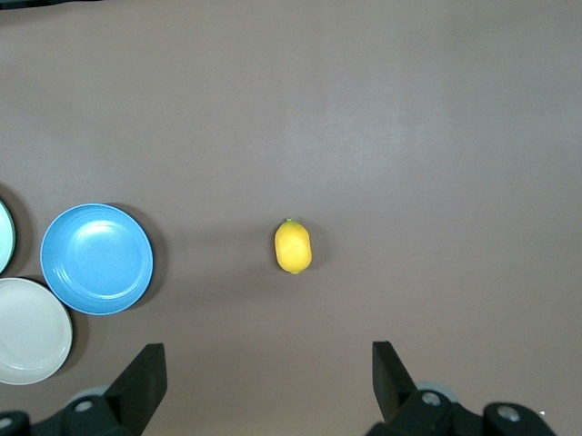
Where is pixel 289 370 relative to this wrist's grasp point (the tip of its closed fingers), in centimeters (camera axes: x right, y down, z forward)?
(0.4, 22.0, 48.6)

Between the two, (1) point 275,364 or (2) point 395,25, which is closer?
(2) point 395,25

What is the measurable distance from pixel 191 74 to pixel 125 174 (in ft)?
0.692

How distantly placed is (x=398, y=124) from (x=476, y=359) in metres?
0.446

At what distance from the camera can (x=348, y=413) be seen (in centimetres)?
65.4

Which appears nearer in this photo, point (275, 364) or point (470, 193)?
point (470, 193)

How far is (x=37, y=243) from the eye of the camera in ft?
2.100

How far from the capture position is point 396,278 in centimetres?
62.6

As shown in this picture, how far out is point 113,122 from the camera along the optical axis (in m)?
0.614

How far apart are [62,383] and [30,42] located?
62.5 cm

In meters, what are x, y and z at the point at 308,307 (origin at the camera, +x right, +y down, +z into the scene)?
(0.028, 0.159, 0.636)

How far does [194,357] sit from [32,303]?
30.9 cm

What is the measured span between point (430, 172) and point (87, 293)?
646 mm

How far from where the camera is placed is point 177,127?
61.2 cm

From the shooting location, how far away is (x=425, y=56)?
58.7 cm

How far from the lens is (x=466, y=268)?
2.034ft

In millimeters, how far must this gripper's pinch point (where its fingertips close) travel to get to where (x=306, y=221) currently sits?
462

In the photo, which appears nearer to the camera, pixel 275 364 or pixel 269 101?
pixel 269 101

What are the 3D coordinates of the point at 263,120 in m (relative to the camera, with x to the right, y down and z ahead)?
(-0.052, -0.171, 0.606)

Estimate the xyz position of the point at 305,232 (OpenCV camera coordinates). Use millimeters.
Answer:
(19, 21, 580)

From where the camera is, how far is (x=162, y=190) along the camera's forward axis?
24.55 inches

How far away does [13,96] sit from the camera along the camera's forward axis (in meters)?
0.615

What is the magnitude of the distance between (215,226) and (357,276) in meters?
0.268

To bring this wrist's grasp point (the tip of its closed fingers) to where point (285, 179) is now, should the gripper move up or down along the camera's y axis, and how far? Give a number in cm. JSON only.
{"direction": "up", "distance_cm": 13.0}

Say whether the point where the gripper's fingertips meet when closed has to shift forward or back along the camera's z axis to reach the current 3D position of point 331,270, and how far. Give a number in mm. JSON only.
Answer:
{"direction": "forward", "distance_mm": 465}
